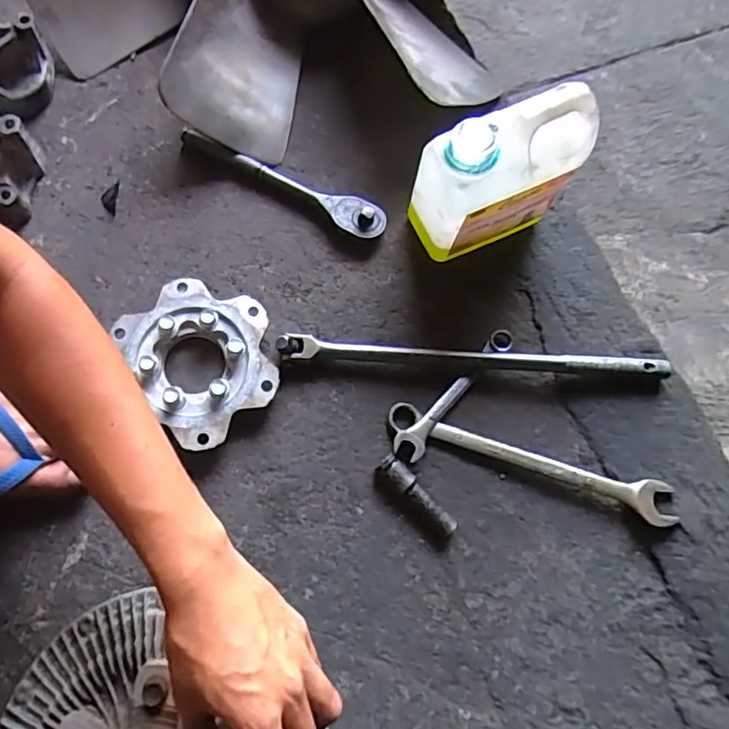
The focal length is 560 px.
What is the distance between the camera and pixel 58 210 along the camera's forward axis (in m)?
0.535

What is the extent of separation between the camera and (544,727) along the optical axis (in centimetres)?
49.9

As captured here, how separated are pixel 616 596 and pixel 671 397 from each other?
18.2 cm

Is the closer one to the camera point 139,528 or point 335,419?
point 139,528

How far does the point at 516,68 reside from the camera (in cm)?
109.6

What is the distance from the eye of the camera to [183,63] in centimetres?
51.0

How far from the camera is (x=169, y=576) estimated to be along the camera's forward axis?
1.093 ft

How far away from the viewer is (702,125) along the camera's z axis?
101.6 cm

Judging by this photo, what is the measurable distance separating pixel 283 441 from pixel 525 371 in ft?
0.787

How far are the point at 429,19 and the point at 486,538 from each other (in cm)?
56.5

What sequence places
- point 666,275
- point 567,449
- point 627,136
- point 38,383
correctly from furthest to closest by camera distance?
point 627,136 > point 666,275 > point 567,449 > point 38,383

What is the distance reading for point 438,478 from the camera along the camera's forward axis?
0.537 m

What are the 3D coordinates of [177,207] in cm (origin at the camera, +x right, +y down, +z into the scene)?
(-20.3, -17.0, 55.9)

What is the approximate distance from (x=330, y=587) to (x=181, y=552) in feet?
0.638

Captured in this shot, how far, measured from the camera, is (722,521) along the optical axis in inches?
21.53

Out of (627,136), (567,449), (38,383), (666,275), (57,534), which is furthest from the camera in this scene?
(627,136)

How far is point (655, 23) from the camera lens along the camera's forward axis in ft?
3.649

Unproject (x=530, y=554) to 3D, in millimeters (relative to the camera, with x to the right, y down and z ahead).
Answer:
(135, 159, 530)

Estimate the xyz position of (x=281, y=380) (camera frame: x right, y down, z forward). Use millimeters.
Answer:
(-80, 13, 511)

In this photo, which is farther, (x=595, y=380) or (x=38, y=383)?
(x=595, y=380)

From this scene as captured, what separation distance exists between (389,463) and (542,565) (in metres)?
0.154

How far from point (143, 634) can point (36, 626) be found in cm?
11.1

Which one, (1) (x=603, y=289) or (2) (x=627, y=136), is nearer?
(1) (x=603, y=289)
